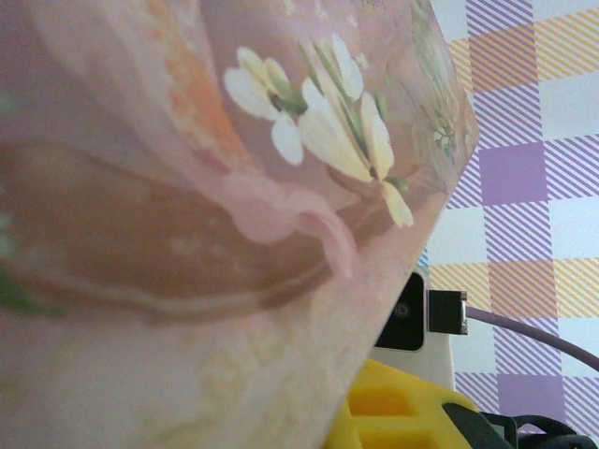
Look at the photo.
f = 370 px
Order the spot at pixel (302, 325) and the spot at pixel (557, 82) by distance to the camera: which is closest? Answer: the spot at pixel (302, 325)
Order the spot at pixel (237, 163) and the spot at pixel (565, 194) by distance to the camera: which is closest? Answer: the spot at pixel (237, 163)
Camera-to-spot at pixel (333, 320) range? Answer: 64 millimeters
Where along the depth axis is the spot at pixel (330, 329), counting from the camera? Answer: 63 millimeters
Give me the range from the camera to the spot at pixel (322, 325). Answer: 62 millimeters
